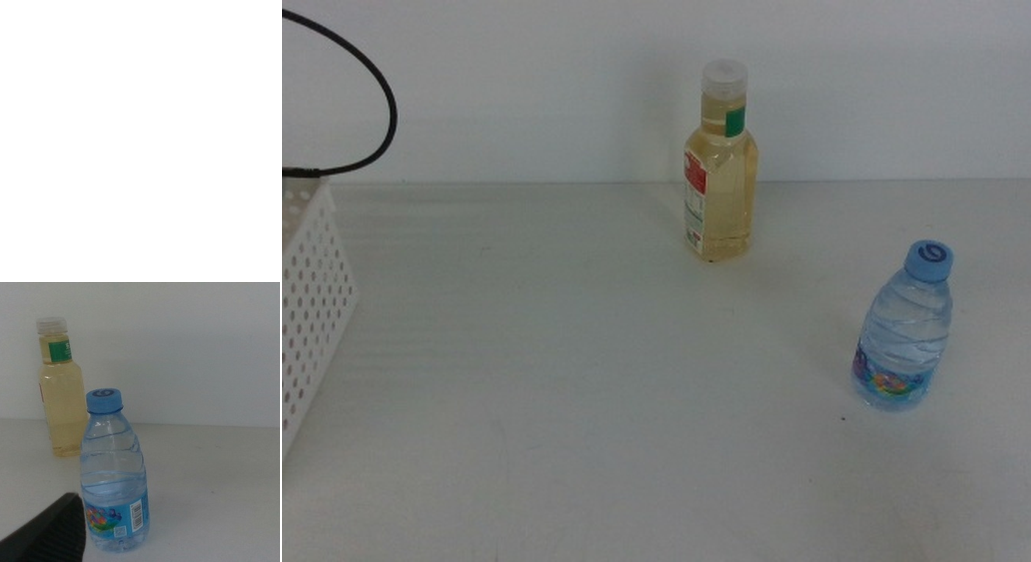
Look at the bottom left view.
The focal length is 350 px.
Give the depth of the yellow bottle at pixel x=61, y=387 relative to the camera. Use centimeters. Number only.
50.8

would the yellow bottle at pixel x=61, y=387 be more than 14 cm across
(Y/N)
N

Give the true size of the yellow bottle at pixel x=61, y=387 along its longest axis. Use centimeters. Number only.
20.9

